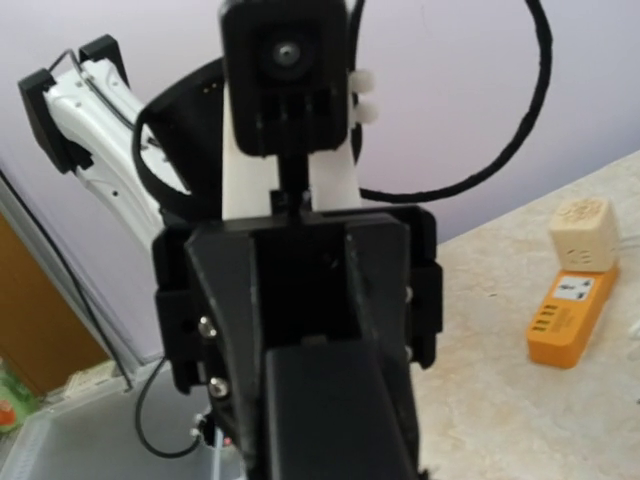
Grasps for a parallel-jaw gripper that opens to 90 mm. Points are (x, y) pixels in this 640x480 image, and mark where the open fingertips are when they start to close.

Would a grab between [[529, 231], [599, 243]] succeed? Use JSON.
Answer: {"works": false, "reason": "finger_hits_object"}

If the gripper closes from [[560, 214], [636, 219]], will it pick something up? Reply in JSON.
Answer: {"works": false, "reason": "slips"}

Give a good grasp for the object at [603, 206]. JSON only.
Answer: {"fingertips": [[543, 239], [623, 247]]}

